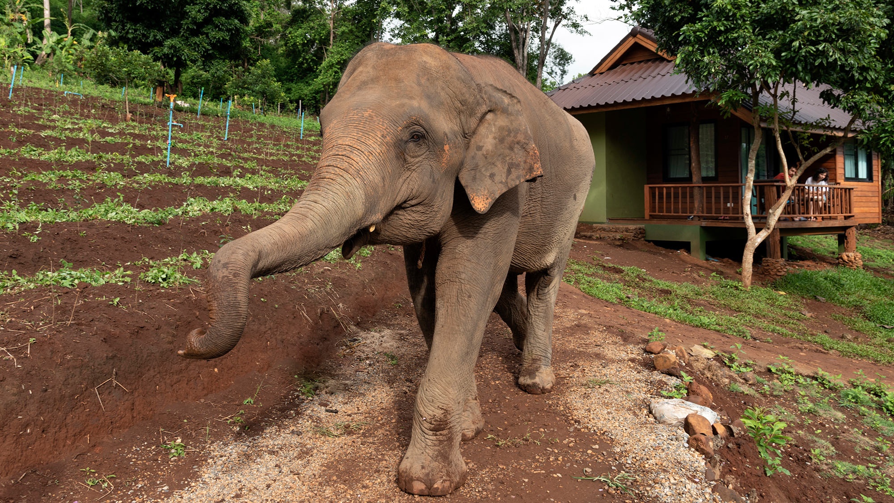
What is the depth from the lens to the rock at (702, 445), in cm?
425.4
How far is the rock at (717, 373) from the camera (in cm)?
612.5
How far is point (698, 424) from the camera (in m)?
4.445
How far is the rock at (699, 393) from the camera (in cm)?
512.5
